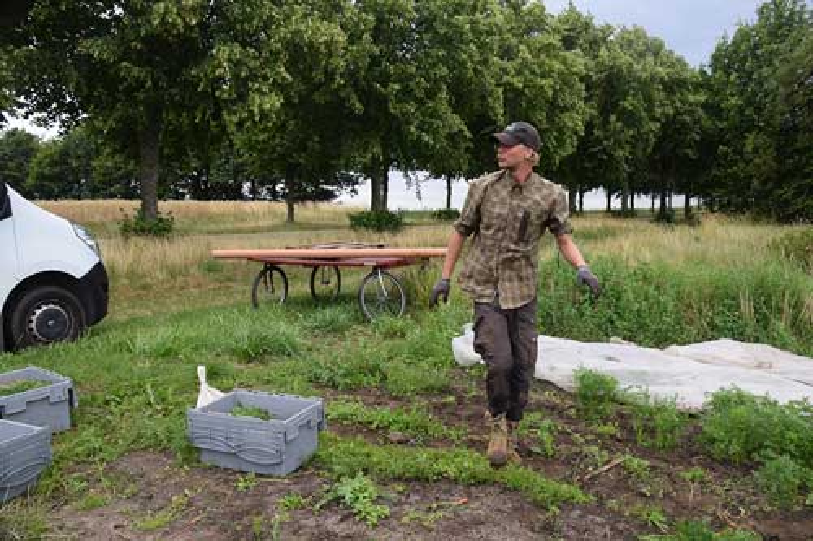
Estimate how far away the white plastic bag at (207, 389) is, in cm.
444.7
